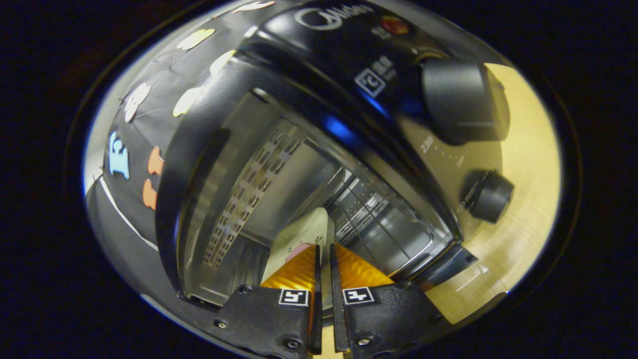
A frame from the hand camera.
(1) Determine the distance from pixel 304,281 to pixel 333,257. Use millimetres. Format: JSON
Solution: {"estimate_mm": 38}
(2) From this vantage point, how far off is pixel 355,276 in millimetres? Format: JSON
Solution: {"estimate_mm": 81}
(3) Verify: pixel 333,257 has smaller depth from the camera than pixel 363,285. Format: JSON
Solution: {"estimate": false}
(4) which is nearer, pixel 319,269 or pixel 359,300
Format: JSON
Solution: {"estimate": "pixel 359,300"}
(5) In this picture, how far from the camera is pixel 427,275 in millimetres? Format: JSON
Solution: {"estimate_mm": 88}
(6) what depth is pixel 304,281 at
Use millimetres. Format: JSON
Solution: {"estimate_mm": 77}
